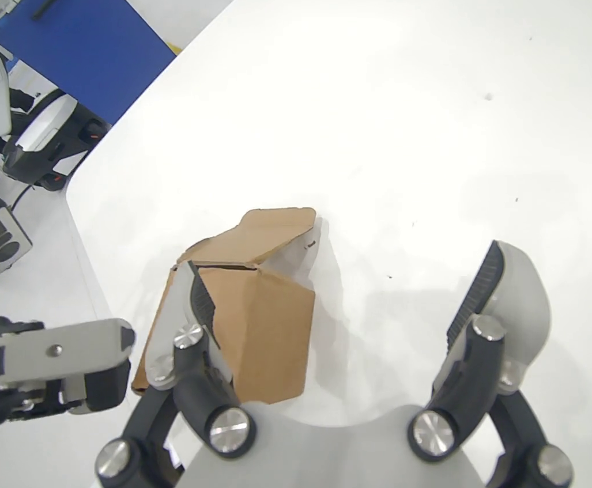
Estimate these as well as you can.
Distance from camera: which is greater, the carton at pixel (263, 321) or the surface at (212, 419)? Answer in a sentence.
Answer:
Between the surface at (212, 419) and the carton at pixel (263, 321), the one that lies farther from the camera is the carton at pixel (263, 321).
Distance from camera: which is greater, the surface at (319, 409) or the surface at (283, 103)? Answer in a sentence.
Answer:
Between the surface at (283, 103) and the surface at (319, 409), the one that lies farther from the camera is the surface at (283, 103).
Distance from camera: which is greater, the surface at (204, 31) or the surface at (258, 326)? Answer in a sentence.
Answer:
Between the surface at (258, 326) and the surface at (204, 31), the one that lies farther from the camera is the surface at (204, 31).
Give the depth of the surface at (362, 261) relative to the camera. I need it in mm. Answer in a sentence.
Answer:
The estimated depth of the surface at (362, 261) from the camera is 222 mm.
